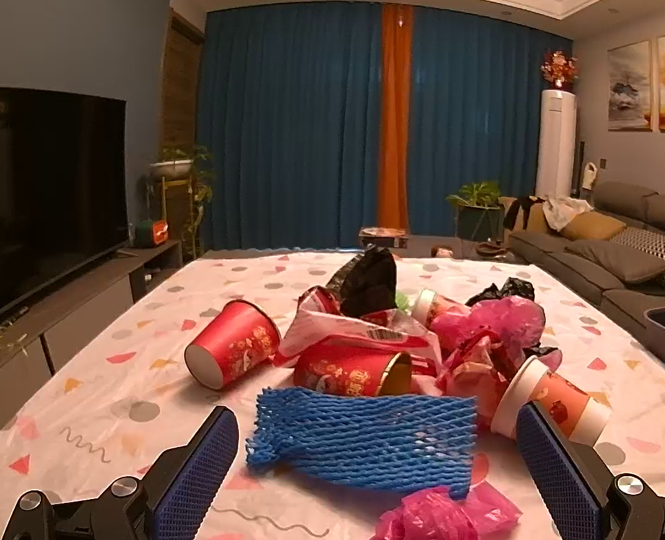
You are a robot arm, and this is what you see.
- What's the distance from my viewpoint to the spot at (575,279), in m?
= 1.71
- Estimate the distance that separates the spot at (489,28) and the spot at (494,195). Use m.
= 2.54
- Tell me if the spot at (258,176) is nearer to the camera than 2.2m.
= nope
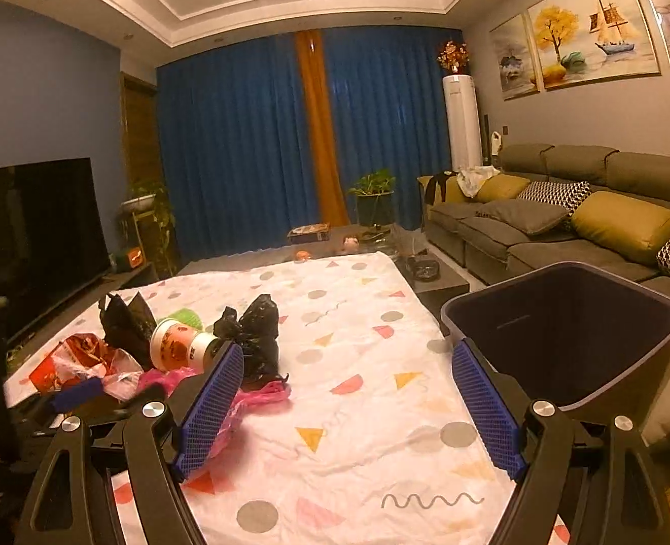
- What's the distance from my viewpoint to the spot at (424,197), in m?
= 2.72
- Estimate the distance that separates the spot at (403,92) and the spot at (447,106). Use m.
= 0.51
- Tell me if the spot at (447,106) is nearer to the camera than 7m.
= yep
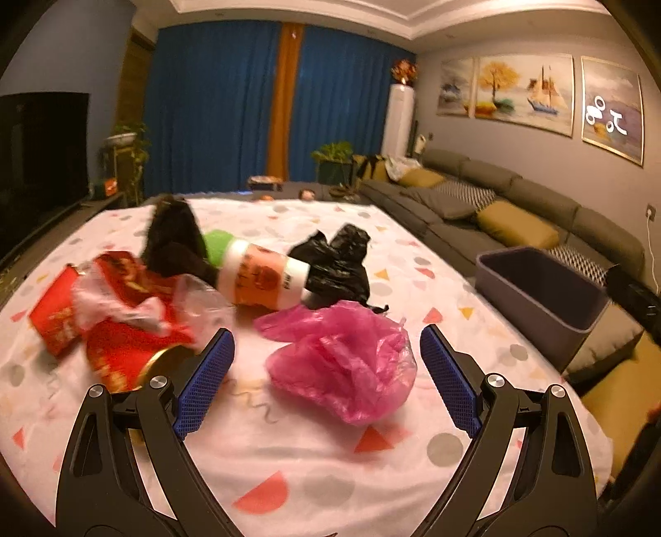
- What's the distance from my viewpoint to the spot at (268,456), in m?
= 0.13
- Estimate the distance that separates the spot at (295,91) and the spot at (406,294). Use m.
= 3.20
- Tell me if the spot at (288,61) is nearer to the camera than 4m.
= yep
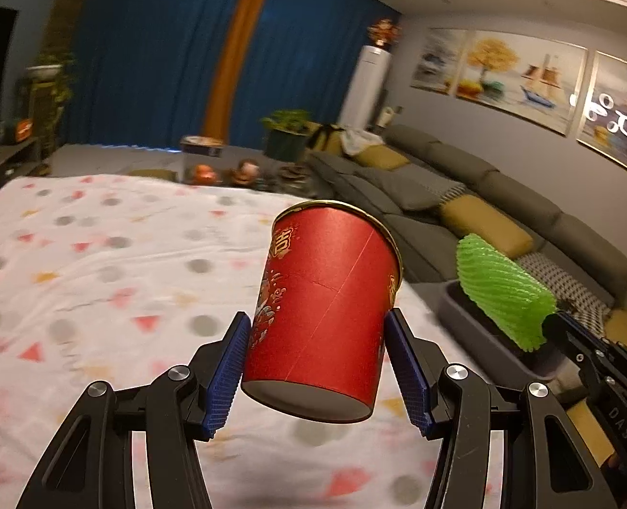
- What's the distance from my viewpoint to the spot at (556,276), in m?
= 1.14
- Estimate the distance that separates the spot at (556,276) and the spot at (293,248). Use m.
= 1.65
- Tell me if the spot at (293,248) is nearer to the camera than 0.052m.
= nope
